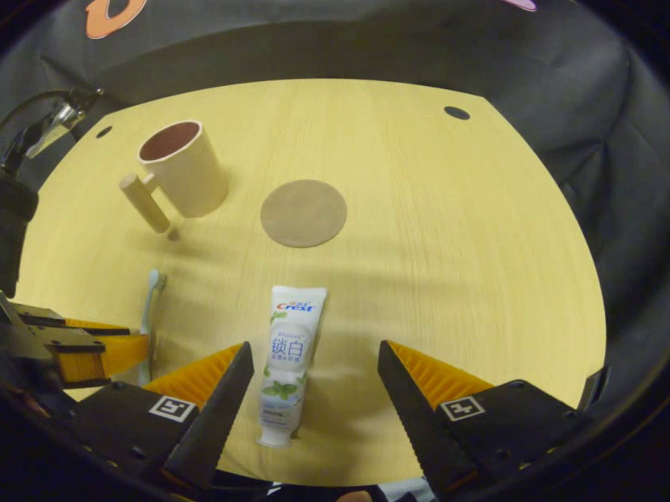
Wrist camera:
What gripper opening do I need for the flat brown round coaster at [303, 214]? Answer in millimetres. 86 millimetres
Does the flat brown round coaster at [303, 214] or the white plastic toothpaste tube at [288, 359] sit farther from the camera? The flat brown round coaster
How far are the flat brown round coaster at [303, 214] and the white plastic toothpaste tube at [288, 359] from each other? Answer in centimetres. 15.4 centimetres
